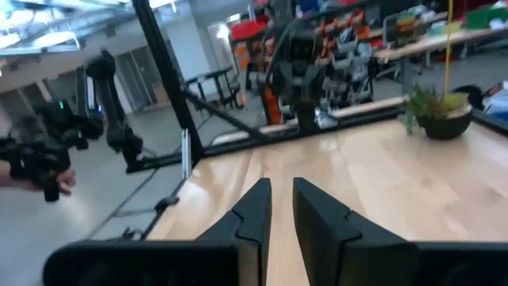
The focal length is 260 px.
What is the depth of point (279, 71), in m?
0.428
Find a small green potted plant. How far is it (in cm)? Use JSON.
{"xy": [441, 111], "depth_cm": 51.3}
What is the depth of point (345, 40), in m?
2.041
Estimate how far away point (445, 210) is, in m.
0.370
